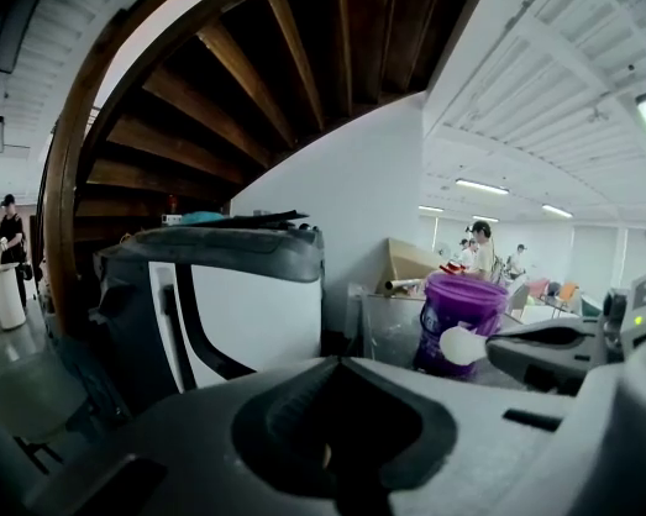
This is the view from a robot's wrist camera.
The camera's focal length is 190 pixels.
Operator: Which sits further from the lens, the point located at [458, 346] or the point at [342, 299]? Use a full sentence.
Robot: Of the point at [342, 299] and the point located at [458, 346], the more distant from the viewpoint is the point at [342, 299].
Operator: Check whether the distance from the camera to the tub located at [456, 314] is below 20 inches.
Robot: Yes.
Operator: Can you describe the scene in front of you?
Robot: You are in a large, bright room with white walls and a curved wooden staircase overhead. A big black and white case-like object and a purple bucket are nearby, and several people are in the background. Some chairs and tables can be seen on the far right.
Operator: Estimate the extra distance from the camera to the point at [416, 103] compared with the point at [215, 352]. Use a full sentence.
Robot: The depth gap between the point at [215, 352] and the farther point at [416, 103] is 37.7 inches.
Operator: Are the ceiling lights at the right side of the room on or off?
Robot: They are on.
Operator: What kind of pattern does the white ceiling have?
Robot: Ridged, with parallel lines
